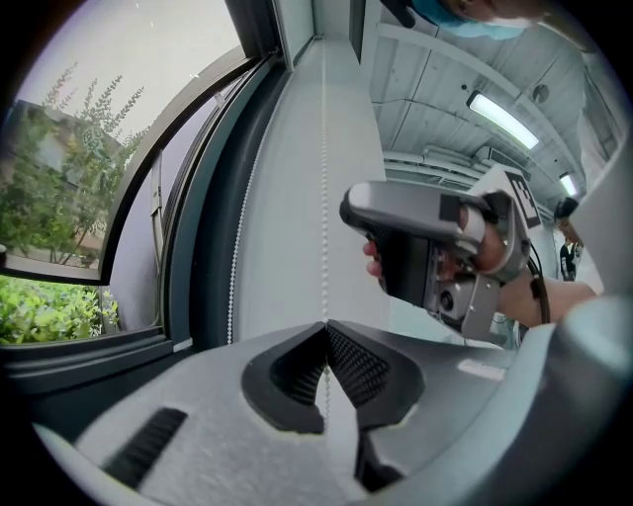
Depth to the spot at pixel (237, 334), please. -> The camera is 200 millimetres from the spot at pixel (237, 334).
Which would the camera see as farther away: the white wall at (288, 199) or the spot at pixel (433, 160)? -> The spot at pixel (433, 160) is further away.
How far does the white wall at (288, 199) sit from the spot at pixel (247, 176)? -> That's roughly 83 millimetres.
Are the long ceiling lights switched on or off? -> The ceiling lights are switched on.
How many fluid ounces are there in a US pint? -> There are 16 US fluid ounces in a US pint.
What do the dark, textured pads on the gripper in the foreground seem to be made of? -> Black rubber or soft plastic
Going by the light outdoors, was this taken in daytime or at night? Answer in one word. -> Daytime
